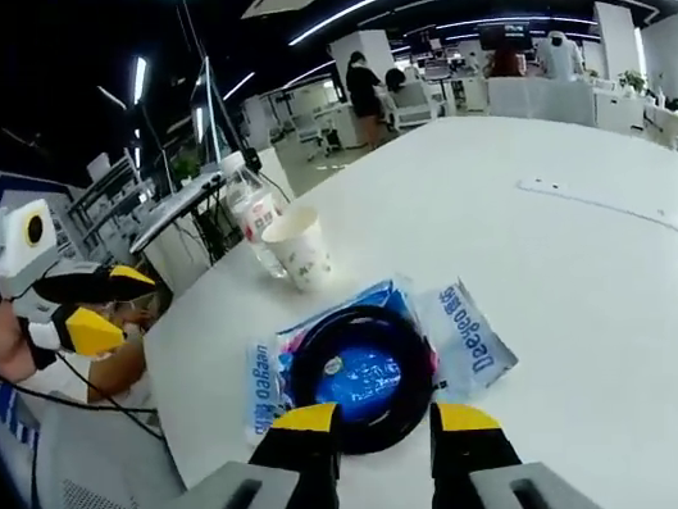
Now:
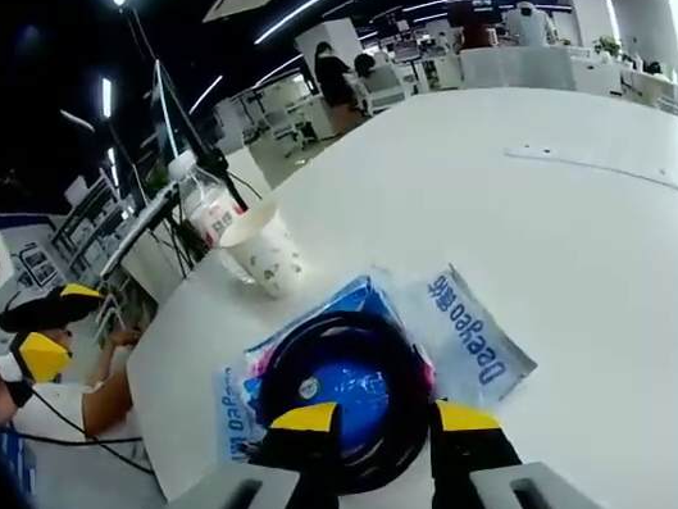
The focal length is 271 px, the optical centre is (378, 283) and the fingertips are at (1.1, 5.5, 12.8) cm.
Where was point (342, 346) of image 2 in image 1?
[365, 334]
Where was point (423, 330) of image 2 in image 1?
[432, 326]
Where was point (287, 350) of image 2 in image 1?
[317, 335]
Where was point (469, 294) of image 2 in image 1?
[471, 302]
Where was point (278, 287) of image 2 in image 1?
[309, 283]
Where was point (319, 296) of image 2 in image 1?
[344, 295]
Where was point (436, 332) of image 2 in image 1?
[442, 329]
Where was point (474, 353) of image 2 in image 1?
[471, 347]
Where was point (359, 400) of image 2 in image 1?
[374, 379]
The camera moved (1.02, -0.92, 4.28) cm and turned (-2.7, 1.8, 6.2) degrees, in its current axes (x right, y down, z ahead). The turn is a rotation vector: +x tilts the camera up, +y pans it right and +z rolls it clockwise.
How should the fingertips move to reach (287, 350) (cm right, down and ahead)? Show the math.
Same point in image 1: (317, 335)
Lens distortion: too large to triangulate
Estimated depth ≈ 16.9 cm
Right of the camera ≈ -6.0 cm
Down from the camera ≈ 4.5 cm
From the fingertips = (right, down, depth) − fingertips = (-6.0, 4.5, 16.9) − (1.1, 5.5, 12.8) = (-7.1, -1.0, 4.1) cm
Would closing now pinch that exact spot? no
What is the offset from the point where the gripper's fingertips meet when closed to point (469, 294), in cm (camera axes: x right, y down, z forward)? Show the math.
Same point in image 1: (471, 302)
Lens distortion: small
Corrected for the turn = (471, 302) rotated by (2.7, -1.8, -6.2) degrees = (462, 280)
Parallax in y = 280 − 294 = -14 px
Pixels from centre = 280 − 283 = -3 px
Depth = (focal length × move down − pixels from centre × move ahead) / parallax = (271 × (-0.92) − (-3) × 4.28) / (-14) = (-249.32 − (-12.84)) / (-14) = -236.48 / (-14) = 16.9 cm
Right of the camera ≈ 5.9 cm
Down from the camera ≈ 0.7 cm
From the fingertips = (right, down, depth) − fingertips = (5.9, 0.7, 16.9) − (1.1, 5.5, 12.8) = (4.8, -4.8, 4.1) cm
Would closing now pinch that exact spot? no
